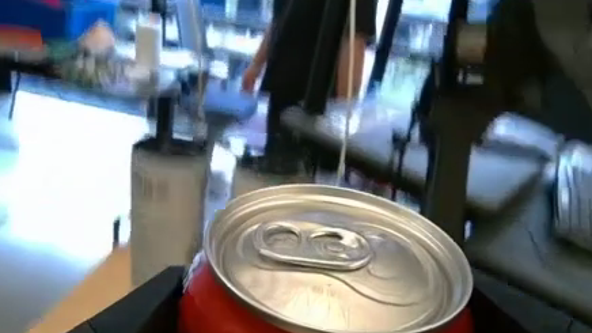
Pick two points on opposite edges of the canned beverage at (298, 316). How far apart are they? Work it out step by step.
Actual span ≈ 5.5 cm
Endpoints: (181, 316), (469, 316)
Span in the image = 469 - 181 = 288 px
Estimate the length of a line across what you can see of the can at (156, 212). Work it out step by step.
Actual span ≈ 5.1 cm
Endpoints: (130, 212), (202, 214)
Span in the image = √((202 - 130)² + (214 - 212)²) = 72 px
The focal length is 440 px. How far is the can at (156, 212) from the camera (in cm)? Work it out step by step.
Depth = focal length · actual span / span in the image = 440 · 5.1 / 72 = 31.2 cm
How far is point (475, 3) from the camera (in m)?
0.198
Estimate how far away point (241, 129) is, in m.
2.649
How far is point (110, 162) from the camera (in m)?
2.818
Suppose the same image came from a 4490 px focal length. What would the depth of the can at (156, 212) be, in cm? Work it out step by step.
Depth = focal length · actual span / span in the image = 4490 · 5.1 / 72 = 318.0 cm
